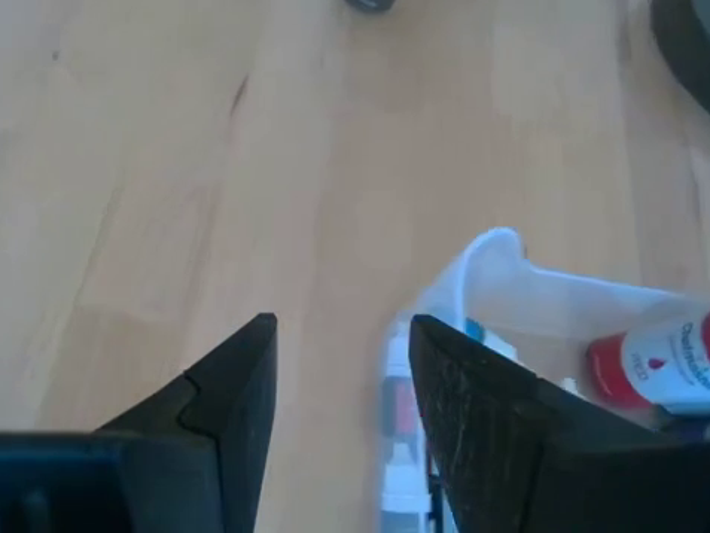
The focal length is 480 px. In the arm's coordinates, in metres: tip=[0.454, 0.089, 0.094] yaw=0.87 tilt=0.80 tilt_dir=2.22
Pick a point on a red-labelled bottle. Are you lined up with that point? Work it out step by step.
Red-labelled bottle: pixel (683, 358)
Where the gripper would land, going straight down: (268, 408)
Offset right in the image ≈ 0.159 m
Offset up in the image ≈ 0.019 m
Image right, in the arm's axes = (cos(yaw), sin(yaw)) = (cos(0.87), sin(0.87)) = (0.645, 0.764)
Image up, in the arm's axes = (-sin(yaw), cos(yaw)) = (-0.764, 0.645)
Move = offset right · image right + offset up · image up = 0.159 · (0.645, 0.764) + 0.019 · (-0.764, 0.645) = (0.088, 0.134) m
New position = tip + move = (0.454, 0.089) + (0.088, 0.134) = (0.542, 0.223) m
Length of the move = √(0.088² + 0.134²) = 0.160 m
Lined up (within 0.02 m)? 0.160 ≥ 0.02, so no
